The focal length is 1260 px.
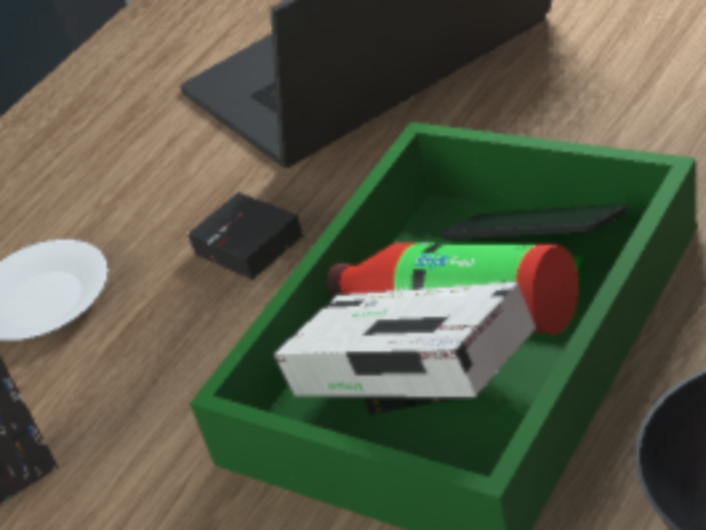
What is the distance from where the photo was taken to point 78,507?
39.99 inches

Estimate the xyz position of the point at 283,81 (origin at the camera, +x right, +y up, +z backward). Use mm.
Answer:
(-66, 175, -1217)

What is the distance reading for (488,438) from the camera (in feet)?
3.249

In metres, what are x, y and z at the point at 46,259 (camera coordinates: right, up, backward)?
(-0.313, 0.007, -1.271)

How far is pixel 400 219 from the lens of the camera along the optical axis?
3.936 feet

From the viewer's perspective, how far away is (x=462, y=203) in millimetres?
1218

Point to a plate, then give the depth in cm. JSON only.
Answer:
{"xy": [38, 288], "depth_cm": 124.8}

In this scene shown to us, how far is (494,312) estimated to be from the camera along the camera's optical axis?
91.4 centimetres

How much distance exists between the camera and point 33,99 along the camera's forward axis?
1554mm

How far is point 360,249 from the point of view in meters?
1.143

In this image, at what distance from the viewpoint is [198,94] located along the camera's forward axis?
1454mm

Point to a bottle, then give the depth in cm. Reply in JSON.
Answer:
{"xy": [470, 267], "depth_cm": 98.6}
